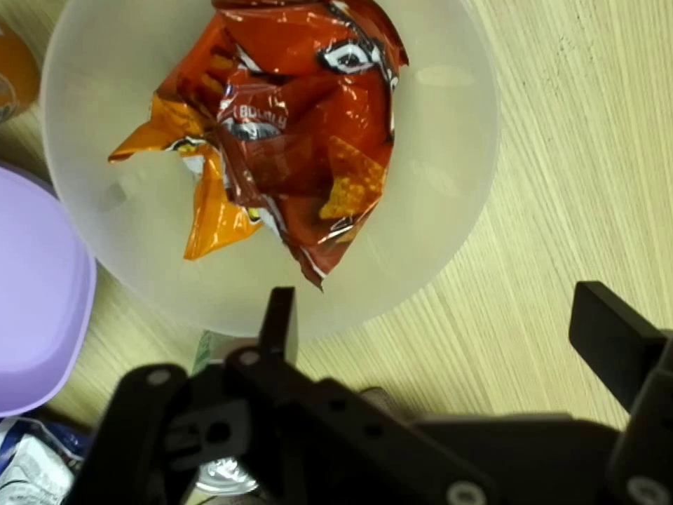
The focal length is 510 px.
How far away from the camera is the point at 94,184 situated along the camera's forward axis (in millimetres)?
238

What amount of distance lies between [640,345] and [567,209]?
0.26 m

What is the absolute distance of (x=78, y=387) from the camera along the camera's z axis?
378mm

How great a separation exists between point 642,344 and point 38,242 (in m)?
0.33

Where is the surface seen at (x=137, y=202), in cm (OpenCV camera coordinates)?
(-10.2, -2.6, 26.2)

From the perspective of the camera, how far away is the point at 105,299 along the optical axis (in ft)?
1.14

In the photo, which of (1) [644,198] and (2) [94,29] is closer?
(2) [94,29]

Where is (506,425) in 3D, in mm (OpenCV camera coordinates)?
(30, 31, 92)

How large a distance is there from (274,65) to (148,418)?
16.4 centimetres

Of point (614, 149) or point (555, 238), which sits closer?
point (614, 149)

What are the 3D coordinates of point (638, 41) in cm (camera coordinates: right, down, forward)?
(18.4, -12.8, 30.9)

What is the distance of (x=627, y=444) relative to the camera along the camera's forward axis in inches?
3.03

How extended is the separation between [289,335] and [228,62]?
0.17 m

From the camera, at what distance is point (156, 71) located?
0.29 meters

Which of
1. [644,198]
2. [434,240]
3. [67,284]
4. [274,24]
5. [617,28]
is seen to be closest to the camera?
[274,24]

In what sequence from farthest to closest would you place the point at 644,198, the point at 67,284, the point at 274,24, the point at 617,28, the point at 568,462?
1. the point at 644,198
2. the point at 67,284
3. the point at 617,28
4. the point at 274,24
5. the point at 568,462

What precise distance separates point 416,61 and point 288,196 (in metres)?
0.12

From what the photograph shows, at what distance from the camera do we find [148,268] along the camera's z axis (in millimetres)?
258

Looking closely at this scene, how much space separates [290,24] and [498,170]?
0.618 ft

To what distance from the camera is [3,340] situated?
351mm

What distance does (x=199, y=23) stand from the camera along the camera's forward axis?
0.28 meters

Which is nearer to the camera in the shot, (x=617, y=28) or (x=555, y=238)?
(x=617, y=28)

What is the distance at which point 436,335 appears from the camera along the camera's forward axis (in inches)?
15.51
